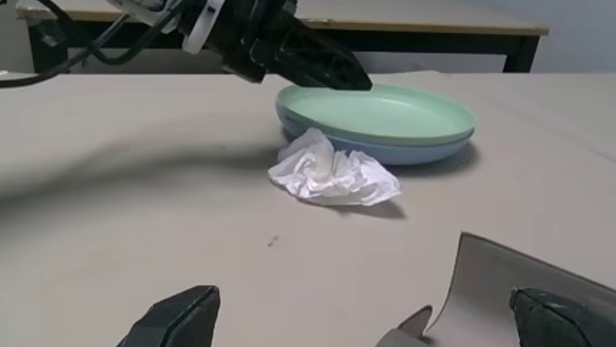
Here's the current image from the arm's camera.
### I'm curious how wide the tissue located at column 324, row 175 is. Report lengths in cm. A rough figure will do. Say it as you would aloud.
four centimetres

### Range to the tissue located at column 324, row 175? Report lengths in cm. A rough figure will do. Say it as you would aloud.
forty-one centimetres

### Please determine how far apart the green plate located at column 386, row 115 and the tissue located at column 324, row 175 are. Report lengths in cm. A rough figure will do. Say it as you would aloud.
nineteen centimetres

